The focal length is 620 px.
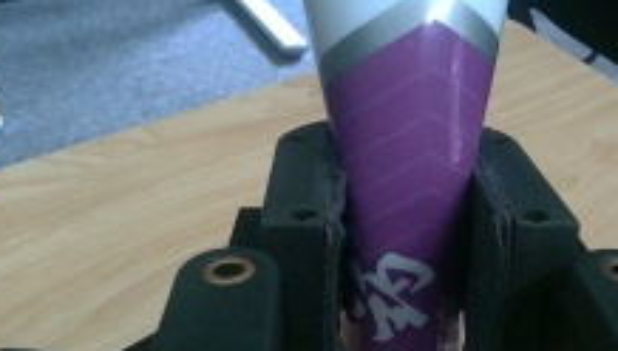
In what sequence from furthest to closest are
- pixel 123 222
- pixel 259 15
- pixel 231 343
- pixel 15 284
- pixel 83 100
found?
pixel 259 15 > pixel 83 100 > pixel 123 222 > pixel 15 284 > pixel 231 343

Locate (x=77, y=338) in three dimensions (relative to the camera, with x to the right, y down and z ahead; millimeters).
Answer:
(-113, 80, 308)

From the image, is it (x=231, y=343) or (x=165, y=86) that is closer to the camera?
(x=231, y=343)

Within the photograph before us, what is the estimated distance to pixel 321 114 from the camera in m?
0.451

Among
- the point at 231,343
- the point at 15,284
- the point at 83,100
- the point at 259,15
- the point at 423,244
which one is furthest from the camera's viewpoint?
the point at 259,15

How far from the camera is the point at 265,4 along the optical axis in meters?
1.713

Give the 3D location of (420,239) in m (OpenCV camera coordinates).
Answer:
(0.016, 0.009, 0.088)

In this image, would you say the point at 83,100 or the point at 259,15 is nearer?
the point at 83,100

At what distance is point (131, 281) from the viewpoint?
1.096 feet

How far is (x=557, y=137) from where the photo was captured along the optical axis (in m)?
0.447

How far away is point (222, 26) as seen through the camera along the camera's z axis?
1686mm

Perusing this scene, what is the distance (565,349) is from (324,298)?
3.1 cm

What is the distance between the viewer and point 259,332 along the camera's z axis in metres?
0.064

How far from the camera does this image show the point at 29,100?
4.616ft

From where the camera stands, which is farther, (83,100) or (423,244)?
(83,100)

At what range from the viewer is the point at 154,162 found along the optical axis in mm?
401

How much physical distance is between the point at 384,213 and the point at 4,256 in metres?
0.311

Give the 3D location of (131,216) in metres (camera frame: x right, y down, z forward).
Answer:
(-0.103, 0.024, 0.367)

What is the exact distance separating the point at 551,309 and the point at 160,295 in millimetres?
278

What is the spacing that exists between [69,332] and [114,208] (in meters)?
0.085

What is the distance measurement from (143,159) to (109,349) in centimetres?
13.8

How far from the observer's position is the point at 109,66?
1.519 m

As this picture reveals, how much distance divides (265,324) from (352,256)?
29 millimetres
